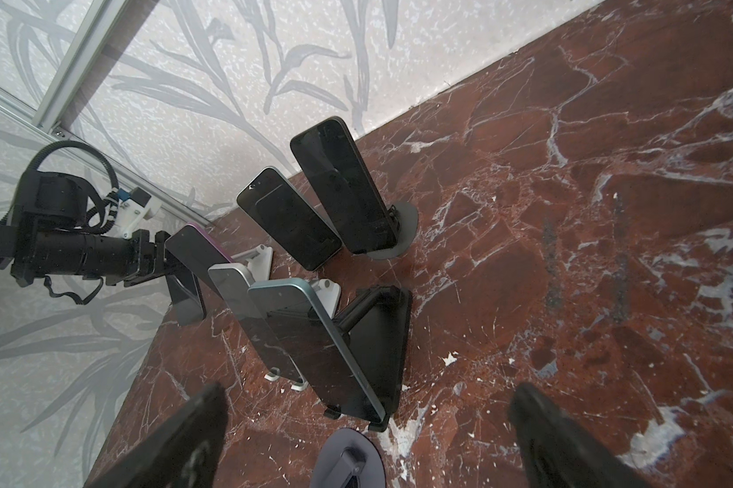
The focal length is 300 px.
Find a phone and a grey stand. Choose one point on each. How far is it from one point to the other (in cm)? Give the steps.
Phone: pixel (271, 202), depth ≈ 40.0 cm
Grey stand: pixel (347, 457), depth ≈ 26.4 cm
Difference across the image ≈ 24.7 cm
Depth difference = 40.0 − 26.4 = 13.6 cm
Straight-line distance = √(difference across the image² + depth difference²) = √(24.7² + 13.6²) = 28.2 cm
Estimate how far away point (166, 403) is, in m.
0.512
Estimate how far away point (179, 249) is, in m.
0.449
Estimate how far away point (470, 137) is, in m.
0.397
